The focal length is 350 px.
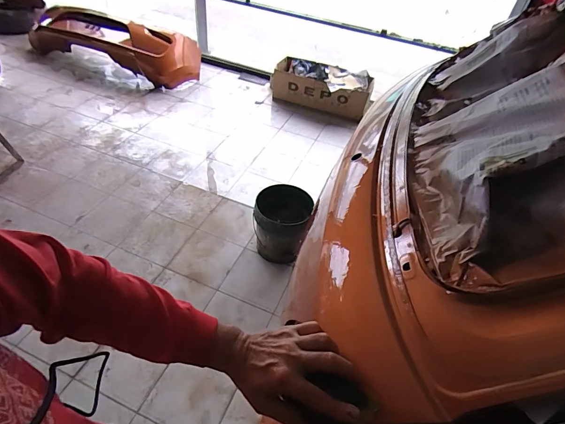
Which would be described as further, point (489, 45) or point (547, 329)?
point (489, 45)

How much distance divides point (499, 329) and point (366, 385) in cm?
16.6

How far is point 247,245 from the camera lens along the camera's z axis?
190.0 centimetres

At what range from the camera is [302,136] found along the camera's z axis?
2.636 metres

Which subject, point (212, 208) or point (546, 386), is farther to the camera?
point (212, 208)

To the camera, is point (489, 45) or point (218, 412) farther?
point (218, 412)

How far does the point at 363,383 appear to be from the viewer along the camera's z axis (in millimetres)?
430

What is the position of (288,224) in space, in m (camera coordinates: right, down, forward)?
(0.026, 0.058, 1.591)

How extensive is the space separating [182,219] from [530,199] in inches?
69.25

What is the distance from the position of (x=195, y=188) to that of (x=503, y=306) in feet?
6.472

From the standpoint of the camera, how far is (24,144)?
2.257 meters

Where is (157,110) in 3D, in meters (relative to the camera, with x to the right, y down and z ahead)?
(-0.964, -0.777, 2.724)

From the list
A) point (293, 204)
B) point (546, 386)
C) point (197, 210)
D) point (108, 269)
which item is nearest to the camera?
point (546, 386)

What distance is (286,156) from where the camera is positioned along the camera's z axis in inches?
96.14

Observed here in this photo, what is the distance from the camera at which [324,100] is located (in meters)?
2.771

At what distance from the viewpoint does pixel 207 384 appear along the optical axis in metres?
1.377

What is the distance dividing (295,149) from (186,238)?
3.465 ft

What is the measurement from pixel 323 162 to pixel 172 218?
1.102 m

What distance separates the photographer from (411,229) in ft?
1.819

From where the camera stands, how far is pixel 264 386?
1.371 feet

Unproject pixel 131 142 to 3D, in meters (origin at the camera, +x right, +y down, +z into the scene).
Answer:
(-1.023, -0.470, 2.389)

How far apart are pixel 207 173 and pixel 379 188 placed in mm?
1734

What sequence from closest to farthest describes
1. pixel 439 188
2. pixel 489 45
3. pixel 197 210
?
1. pixel 439 188
2. pixel 489 45
3. pixel 197 210
